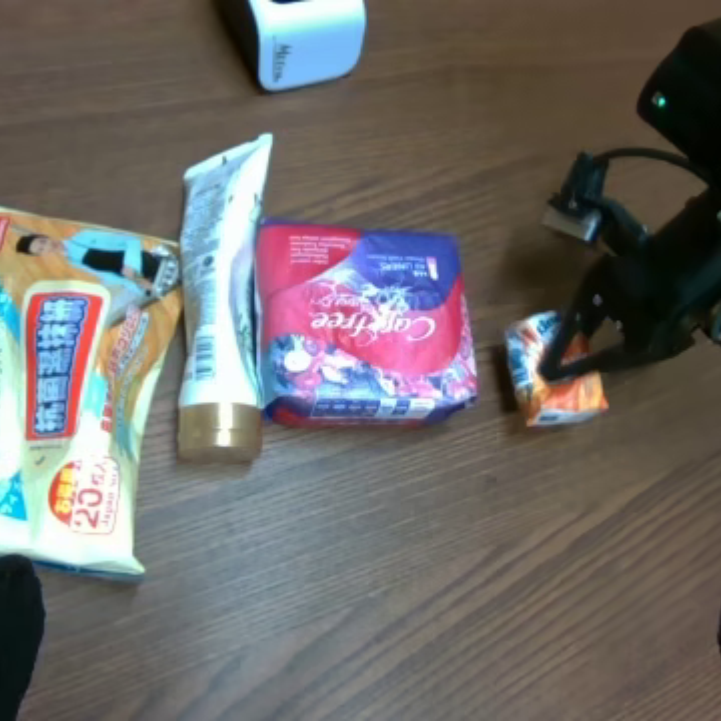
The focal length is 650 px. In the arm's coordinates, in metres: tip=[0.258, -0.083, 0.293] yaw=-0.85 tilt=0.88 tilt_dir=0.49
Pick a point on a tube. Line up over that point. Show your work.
Tube: at (219, 403)
Where the gripper would land: (222, 619)
Error right in the image: about -0.015 m
Error up in the image: about 0.110 m
Image right, in the arm's axes = (cos(yaw), sin(yaw)) = (cos(-0.85), sin(-0.85)) = (0.660, -0.751)
Image up, in the arm's axes = (-sin(yaw), cos(yaw)) = (0.751, 0.660)
Move = error right * image right + error up * image up = -0.015 * (0.660, -0.751) + 0.110 * (0.751, 0.660) = (0.073, 0.084) m
Target = tip + move = (0.258, -0.083) + (0.073, 0.084) = (0.331, 0.001) m
Distance to move = sqrt(0.073^2 + 0.084^2) = 0.111 m
Lined up before the move (within 0.02 m)? 0.111 >= 0.02, so no
